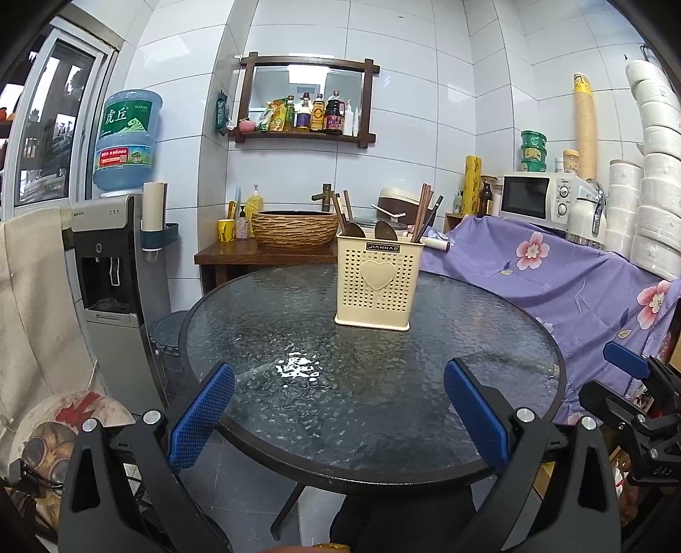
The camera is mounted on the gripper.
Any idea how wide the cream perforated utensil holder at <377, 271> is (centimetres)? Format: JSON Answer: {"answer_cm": 13}
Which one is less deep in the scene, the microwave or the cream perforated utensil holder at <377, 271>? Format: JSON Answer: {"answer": "cream perforated utensil holder"}
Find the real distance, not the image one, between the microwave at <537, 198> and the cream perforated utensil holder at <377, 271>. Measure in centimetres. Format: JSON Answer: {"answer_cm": 97}
